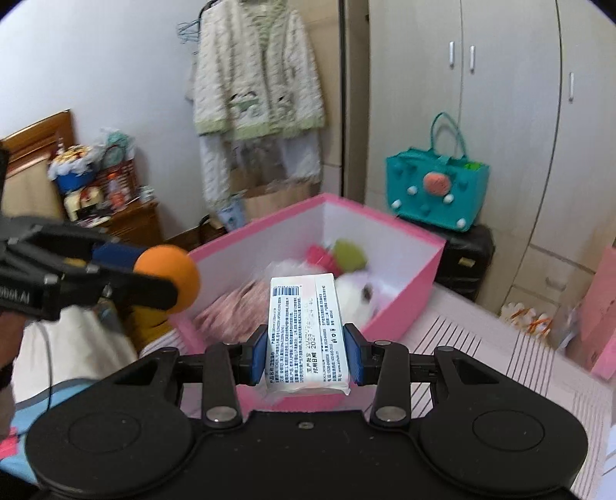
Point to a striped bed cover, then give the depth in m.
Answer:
(481, 346), 0.326 m

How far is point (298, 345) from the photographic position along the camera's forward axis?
13.6 centimetres

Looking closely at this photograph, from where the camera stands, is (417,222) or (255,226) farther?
(417,222)

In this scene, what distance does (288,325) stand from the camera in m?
0.14

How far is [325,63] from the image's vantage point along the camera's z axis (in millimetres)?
1041

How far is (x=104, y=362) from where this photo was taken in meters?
0.65

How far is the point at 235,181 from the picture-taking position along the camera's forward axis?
1567 millimetres

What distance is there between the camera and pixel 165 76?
45.80 inches

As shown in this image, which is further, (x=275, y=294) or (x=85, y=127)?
(x=85, y=127)

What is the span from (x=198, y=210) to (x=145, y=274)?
172.8 cm

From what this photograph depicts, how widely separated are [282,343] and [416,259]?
0.28 meters

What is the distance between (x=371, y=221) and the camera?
397mm

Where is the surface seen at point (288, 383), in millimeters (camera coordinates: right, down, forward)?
(-7, 52, 121)

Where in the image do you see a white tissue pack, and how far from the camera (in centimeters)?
(305,330), 14.2 centimeters

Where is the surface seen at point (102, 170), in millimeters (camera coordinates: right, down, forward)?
(-990, -476, 1093)

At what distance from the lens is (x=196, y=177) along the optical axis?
160.8cm

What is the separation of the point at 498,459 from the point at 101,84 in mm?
1694

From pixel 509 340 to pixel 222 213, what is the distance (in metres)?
1.41

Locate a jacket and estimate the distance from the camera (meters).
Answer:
[258,72], 0.915 meters

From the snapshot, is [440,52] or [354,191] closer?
[440,52]
